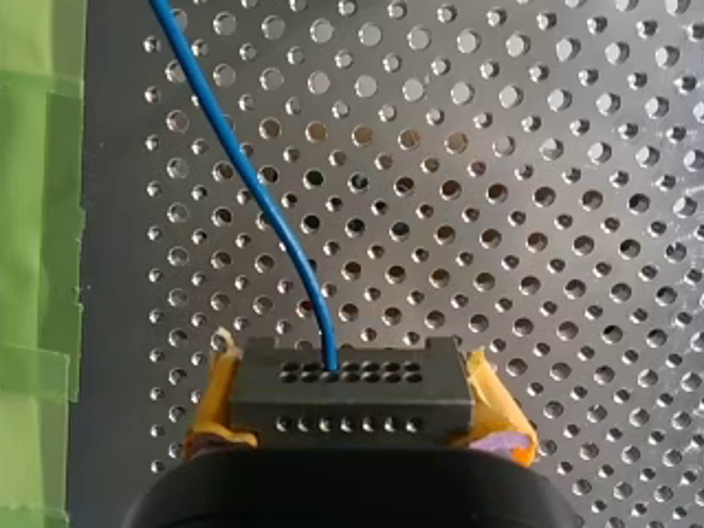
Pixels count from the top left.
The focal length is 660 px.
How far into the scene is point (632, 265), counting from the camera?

Approx. 29.7 centimetres.

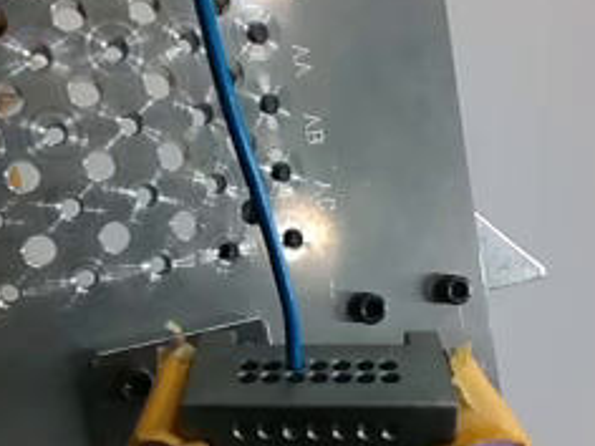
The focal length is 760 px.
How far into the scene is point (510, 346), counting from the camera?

Approx. 29.2 centimetres.

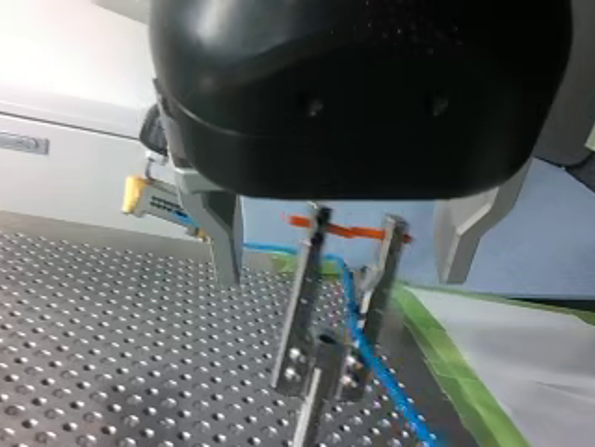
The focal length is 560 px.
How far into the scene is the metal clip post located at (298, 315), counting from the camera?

Approx. 17.6 centimetres.

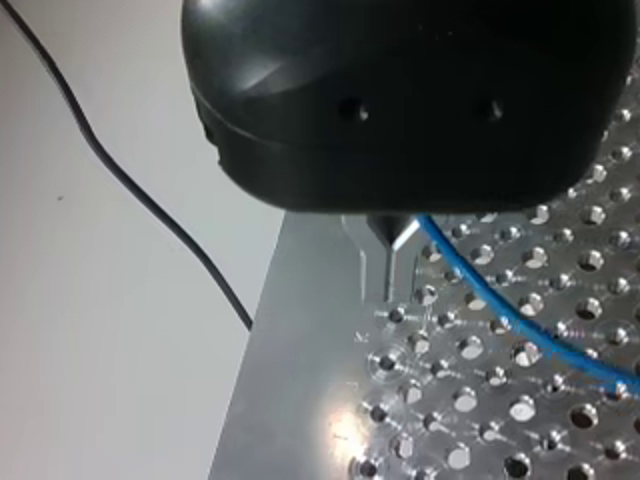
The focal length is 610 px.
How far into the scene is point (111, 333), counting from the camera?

Approx. 105.5 centimetres.

